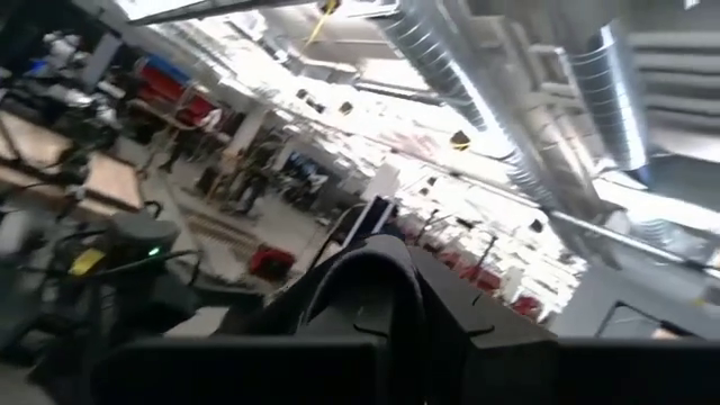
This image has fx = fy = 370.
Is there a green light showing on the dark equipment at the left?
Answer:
Yes, a small green light is lit on it.
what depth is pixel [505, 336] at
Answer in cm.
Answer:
5.7 centimetres
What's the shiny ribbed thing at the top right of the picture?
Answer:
It's a metal ventilation duct.
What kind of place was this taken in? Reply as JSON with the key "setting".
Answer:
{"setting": "indoor workshop or lab"}
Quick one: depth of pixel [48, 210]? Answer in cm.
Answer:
132.9 centimetres
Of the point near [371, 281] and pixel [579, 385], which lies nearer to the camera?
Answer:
pixel [579, 385]
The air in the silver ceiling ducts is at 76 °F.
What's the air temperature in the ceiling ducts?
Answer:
The air in the ducts is at 76 °F.
